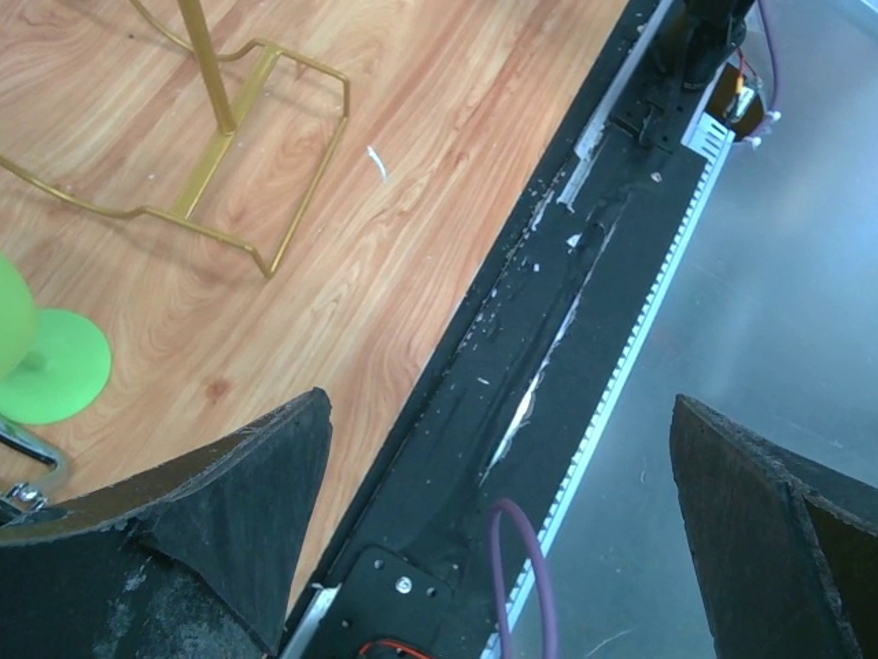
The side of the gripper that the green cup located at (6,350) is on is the left.
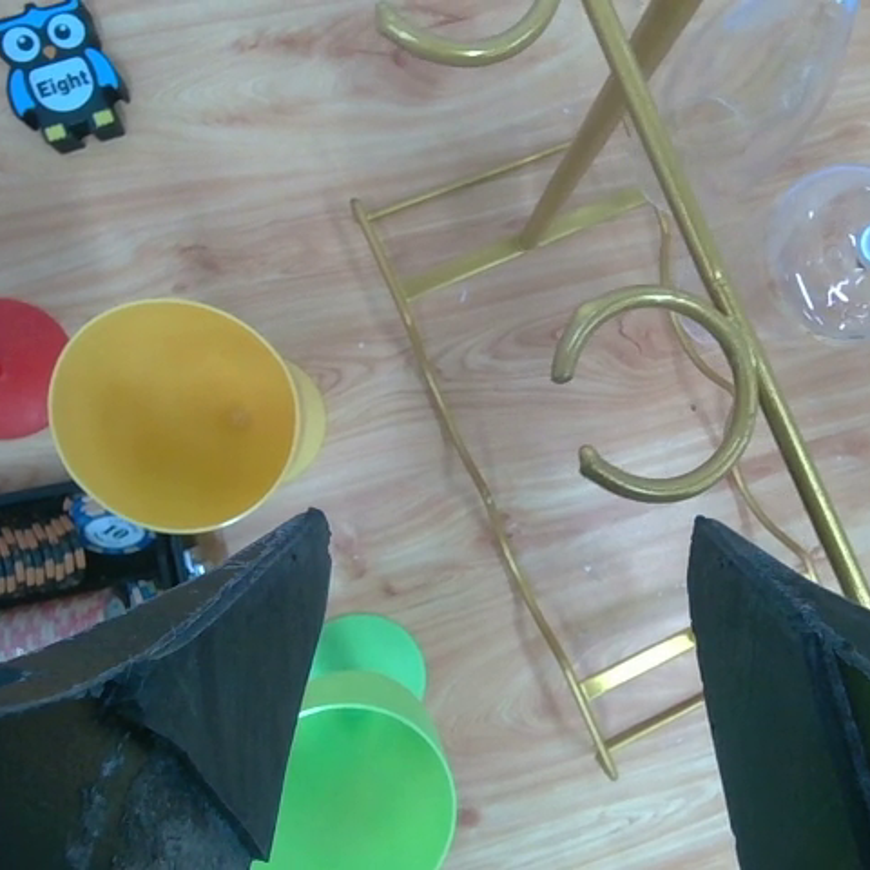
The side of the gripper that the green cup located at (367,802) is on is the left.
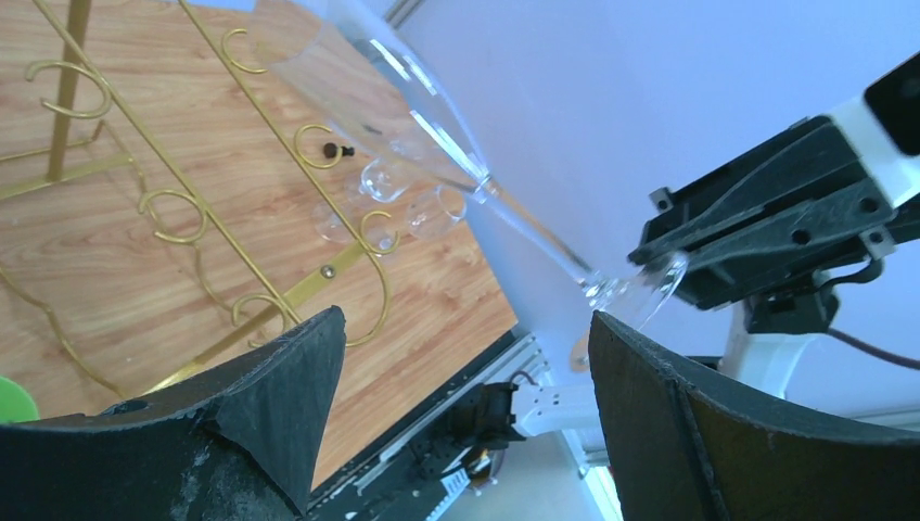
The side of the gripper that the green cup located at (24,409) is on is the left.
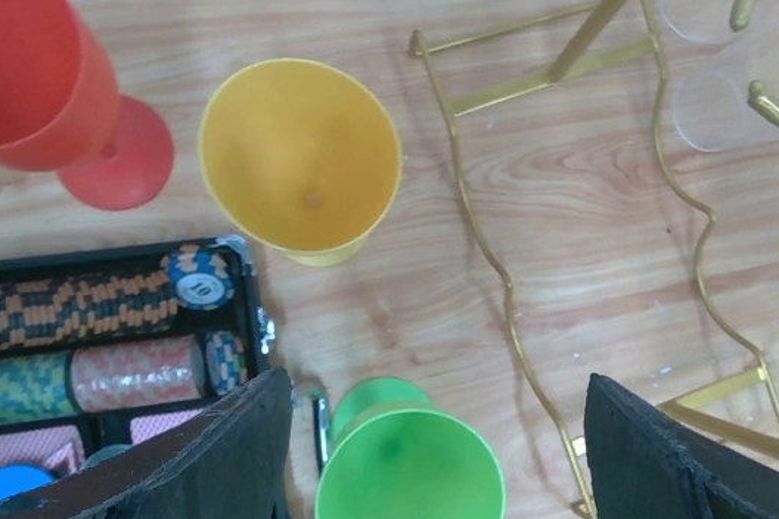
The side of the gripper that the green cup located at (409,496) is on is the left.
